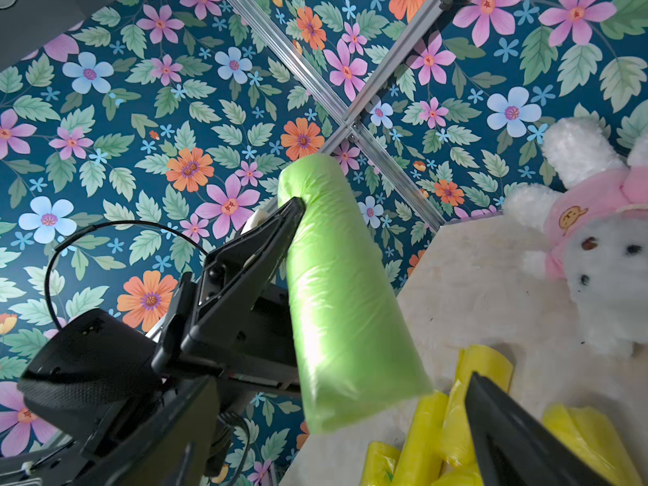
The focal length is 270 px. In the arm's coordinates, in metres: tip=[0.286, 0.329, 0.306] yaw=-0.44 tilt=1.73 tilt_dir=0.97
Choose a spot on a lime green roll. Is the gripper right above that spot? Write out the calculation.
Lime green roll: pixel (341, 294)
Where the gripper would land: below the picture
Gap right in the picture ≈ 0.016 m
Gap up in the picture ≈ 0.022 m
Picture right, in the arm's axes = (cos(yaw), sin(yaw)) = (cos(-0.44), sin(-0.44)) = (0.905, -0.426)
Picture up, in the arm's axes = (-sin(yaw), cos(yaw)) = (0.426, 0.905)
Move = gap right × picture right + gap up × picture up = 0.016 × (0.905, -0.426) + 0.022 × (0.426, 0.905) = (0.024, 0.013) m
New position = tip + move = (0.286, 0.329) + (0.024, 0.013) = (0.310, 0.342) m
Length of the move = √(0.024² + 0.013²) = 0.027 m
Lined up (within 0.02 m)? 0.027 ≥ 0.02, so no
